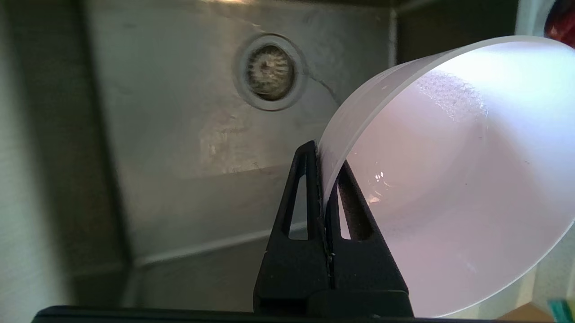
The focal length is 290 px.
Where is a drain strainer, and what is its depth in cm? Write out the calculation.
Position in the image: (270, 68)
Endpoints: (267, 110), (273, 34)
Span in pixels = sqrt((273 - 267)^2 + (110 - 34)^2) = 76 px
Actual span ≈ 12.0 cm
Distance from the camera = focal length * actual span / span in pixels = 290 * 12.0 / 76 = 45.8 cm
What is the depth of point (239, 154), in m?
0.470
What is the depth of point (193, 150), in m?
0.444
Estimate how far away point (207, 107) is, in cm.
44.4
